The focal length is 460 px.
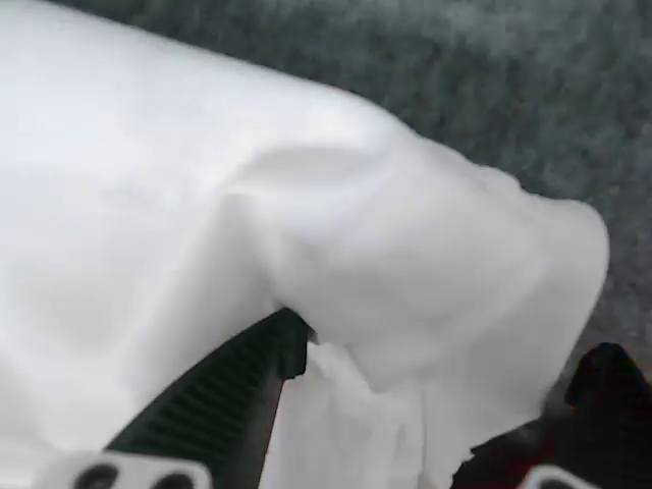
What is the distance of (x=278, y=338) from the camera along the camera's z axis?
0.133 m

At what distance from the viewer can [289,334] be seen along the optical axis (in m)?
0.136

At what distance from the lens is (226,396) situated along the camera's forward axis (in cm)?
10.9

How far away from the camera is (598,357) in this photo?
0.122 m

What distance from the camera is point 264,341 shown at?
12.9 cm

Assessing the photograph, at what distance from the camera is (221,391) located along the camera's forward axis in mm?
109

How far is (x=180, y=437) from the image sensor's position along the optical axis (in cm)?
9.5

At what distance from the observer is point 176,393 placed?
0.104 m

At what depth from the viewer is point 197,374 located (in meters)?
0.112
